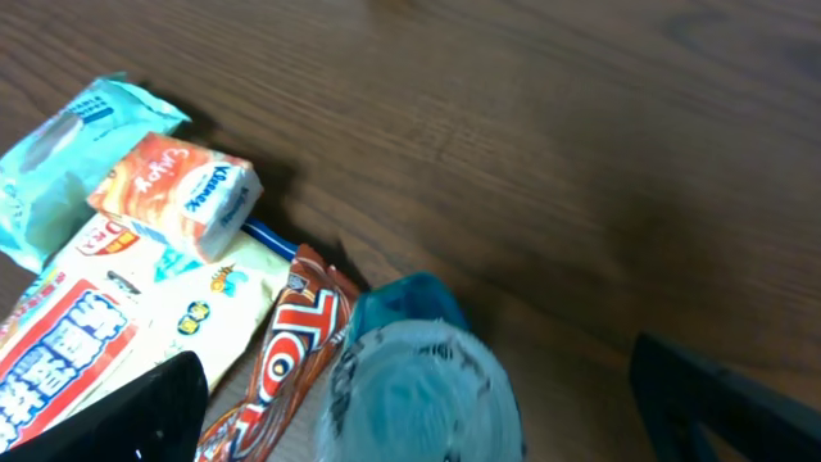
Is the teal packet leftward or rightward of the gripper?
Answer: left
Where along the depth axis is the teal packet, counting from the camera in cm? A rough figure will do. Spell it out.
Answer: twenty-three centimetres
